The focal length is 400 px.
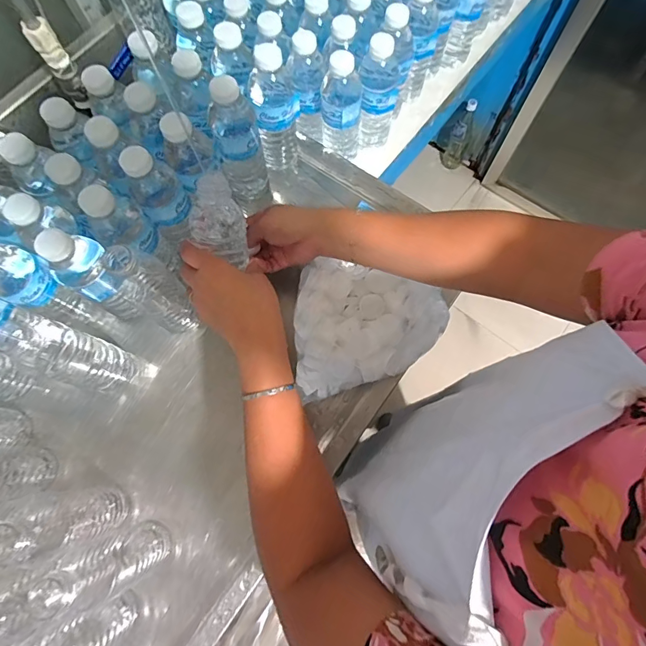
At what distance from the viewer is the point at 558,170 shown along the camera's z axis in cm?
182.5

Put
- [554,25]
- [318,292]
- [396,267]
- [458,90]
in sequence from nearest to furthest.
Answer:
[396,267] → [318,292] → [458,90] → [554,25]

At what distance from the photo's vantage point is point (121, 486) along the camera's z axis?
49.3 centimetres

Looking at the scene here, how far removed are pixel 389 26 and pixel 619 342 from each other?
1.651 ft

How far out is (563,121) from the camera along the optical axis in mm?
1793

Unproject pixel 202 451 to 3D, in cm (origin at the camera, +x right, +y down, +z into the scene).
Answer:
(-15.1, 16.3, 51.0)

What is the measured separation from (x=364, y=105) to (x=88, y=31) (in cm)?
41.7

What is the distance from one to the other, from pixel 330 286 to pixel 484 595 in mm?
369

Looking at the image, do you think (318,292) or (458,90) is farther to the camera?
(458,90)

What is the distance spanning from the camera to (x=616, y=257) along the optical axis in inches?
11.08

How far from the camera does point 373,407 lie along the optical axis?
19.83 inches

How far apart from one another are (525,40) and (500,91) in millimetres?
186

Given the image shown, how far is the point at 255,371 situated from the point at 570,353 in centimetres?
24.9

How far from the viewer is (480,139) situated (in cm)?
145.1

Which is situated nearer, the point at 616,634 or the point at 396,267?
the point at 616,634

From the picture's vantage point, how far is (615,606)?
0.154 metres

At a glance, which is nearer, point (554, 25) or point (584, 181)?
point (554, 25)

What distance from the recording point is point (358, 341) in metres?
0.470

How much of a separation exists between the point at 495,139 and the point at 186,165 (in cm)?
134.0

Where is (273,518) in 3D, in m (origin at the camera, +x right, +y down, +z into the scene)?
(-0.040, 0.160, 0.328)

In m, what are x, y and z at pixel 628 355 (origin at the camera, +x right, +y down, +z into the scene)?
(0.188, 0.020, 0.241)

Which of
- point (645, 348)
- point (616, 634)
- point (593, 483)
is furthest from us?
point (645, 348)

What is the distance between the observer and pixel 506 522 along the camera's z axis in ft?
0.700
